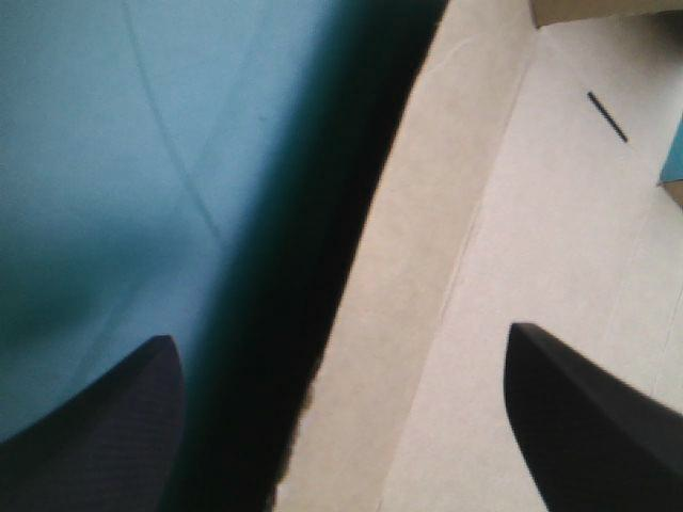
how far away is the point at [454, 329] from the camera in this shot
Give it in meters. Just the number. Answer: 0.258
how far away is the point at [667, 38] from the camera in this shot
Give it in meters. Just the number. Answer: 0.374
how far away is the point at [98, 306] from the camera in this shot
Give it in meters. Just the number. Answer: 0.153
